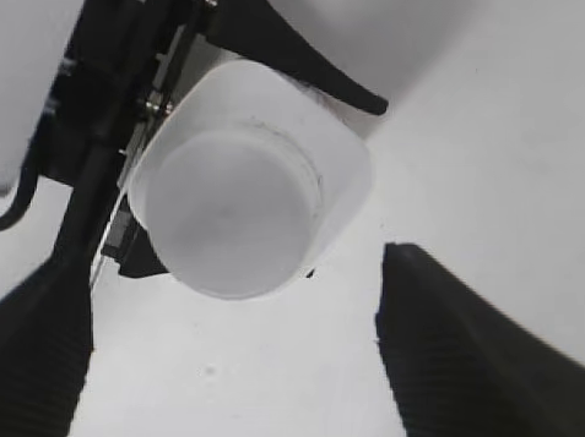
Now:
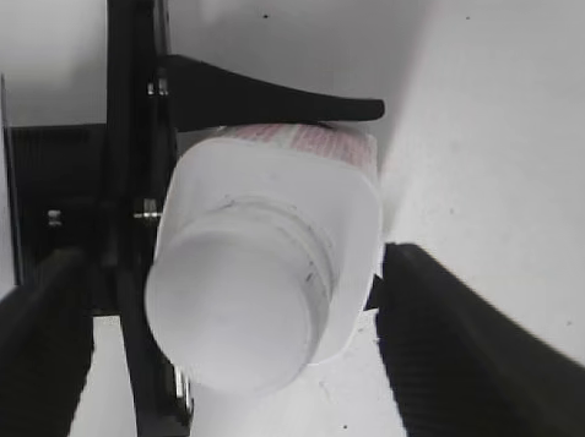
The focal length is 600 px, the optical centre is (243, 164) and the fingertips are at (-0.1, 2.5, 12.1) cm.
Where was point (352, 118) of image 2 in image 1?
[356, 104]
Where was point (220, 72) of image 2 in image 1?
[270, 9]
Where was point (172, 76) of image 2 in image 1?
out of view
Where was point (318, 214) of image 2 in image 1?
[326, 170]
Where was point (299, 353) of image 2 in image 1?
[278, 278]
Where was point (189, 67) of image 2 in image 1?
out of view
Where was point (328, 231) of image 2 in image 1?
[328, 189]
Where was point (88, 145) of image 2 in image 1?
[118, 14]
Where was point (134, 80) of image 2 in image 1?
out of view
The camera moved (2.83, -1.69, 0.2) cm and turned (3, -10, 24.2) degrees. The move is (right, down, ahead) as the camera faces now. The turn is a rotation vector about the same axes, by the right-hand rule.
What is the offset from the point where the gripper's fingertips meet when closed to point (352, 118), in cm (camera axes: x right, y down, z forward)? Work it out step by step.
In image 1: (356, 104)
Lens distortion: small
With the camera's turn undone = (356, 104) rotated by (-3, 10, -24.2) degrees = (435, 68)
Parallax in x = 435 - 352 = 83 px
Pixels from centre = 435 - 243 = 192 px
Depth = (focal length * move right - pixels from centre * move ahead) / parallax = (600 * 2.83 - 192 * 0.2) / 83 = (1698 - 38.4) / 83 = 1659.6 / 83 = 20.0 cm
Right of the camera = (x - centre x) * depth / focal length = (352 - 243) * 20.0 / 600 = 3.6 cm
Down from the camera = (y - centre y) * depth / focal length = (118 - 164) * 20.0 / 600 = -1.5 cm
Offset = (right, down, depth) - fingertips = (3.6, -1.5, 20.0) - (-0.1, 2.5, 12.1) = (3.7, -4.0, 7.9) cm
Between the fingers? no
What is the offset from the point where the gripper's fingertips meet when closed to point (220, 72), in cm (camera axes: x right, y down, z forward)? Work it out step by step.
In image 1: (270, 9)
Lens distortion: small
With the camera's turn undone = (270, 9) rotated by (-3, 10, -24.2) degrees = (312, 20)
Parallax in x = 312 - 220 = 92 px
Pixels from centre = 312 - 243 = 69 px
Depth = (focal length * move right - pixels from centre * move ahead) / parallax = (600 * 2.83 - 69 * 0.2) / 92 = (1698 - 13.8) / 92 = 1684.2 / 92 = 18.3 cm
Right of the camera = (x - centre x) * depth / focal length = (220 - 243) * 18.3 / 600 = -0.7 cm
Down from the camera = (y - centre y) * depth / focal length = (72 - 164) * 18.3 / 600 = -2.8 cm
Offset = (right, down, depth) - fingertips = (-0.7, -2.8, 18.3) - (-0.1, 2.5, 12.1) = (-0.6, -5.3, 6.2) cm
Between the fingers? no
